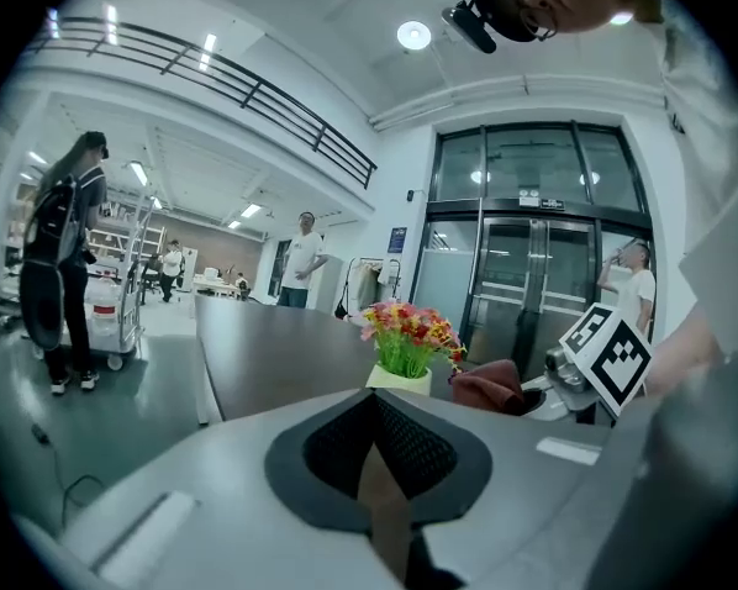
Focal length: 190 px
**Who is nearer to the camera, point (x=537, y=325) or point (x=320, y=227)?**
Point (x=537, y=325) is in front.

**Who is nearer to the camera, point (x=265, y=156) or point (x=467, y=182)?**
Point (x=265, y=156) is in front.

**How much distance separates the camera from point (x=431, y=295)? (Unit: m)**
Looks like 2.84 meters.

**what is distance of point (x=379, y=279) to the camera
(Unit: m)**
Its depth is about 2.72 meters.

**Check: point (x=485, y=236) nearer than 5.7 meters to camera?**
Yes

